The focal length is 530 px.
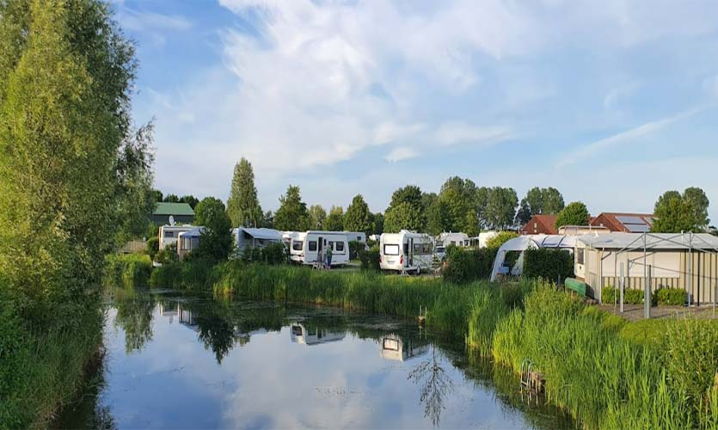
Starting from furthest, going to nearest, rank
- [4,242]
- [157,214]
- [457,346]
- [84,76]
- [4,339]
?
[157,214] → [457,346] → [84,76] → [4,242] → [4,339]

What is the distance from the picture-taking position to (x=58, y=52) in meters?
8.00

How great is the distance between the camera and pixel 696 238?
13727 mm

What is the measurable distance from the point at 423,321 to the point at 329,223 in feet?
112

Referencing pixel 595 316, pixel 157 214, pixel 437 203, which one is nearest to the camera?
pixel 595 316

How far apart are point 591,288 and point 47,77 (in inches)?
515

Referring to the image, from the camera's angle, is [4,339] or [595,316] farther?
[595,316]

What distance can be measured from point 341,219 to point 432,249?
83.2 ft

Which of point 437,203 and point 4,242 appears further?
point 437,203

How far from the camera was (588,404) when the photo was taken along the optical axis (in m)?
6.84

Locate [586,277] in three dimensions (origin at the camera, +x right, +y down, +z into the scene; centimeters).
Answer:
(625, 171, 1465)

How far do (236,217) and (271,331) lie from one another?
34606 mm

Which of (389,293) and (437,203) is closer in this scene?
(389,293)

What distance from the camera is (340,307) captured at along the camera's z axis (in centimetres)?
1825

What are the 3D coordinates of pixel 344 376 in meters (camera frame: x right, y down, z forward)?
(-0.28, 3.12, 10.34)

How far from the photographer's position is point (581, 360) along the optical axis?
7.22m

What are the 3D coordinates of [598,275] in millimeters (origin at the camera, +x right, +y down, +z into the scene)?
(6052, 1529, 13477)

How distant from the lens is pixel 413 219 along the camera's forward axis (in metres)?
38.6

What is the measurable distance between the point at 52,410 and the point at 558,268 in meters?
14.4

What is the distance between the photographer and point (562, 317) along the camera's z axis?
30.9 feet

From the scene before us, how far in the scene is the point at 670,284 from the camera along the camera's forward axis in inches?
541

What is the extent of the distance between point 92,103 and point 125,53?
395cm

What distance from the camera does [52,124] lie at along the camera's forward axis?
7777 mm
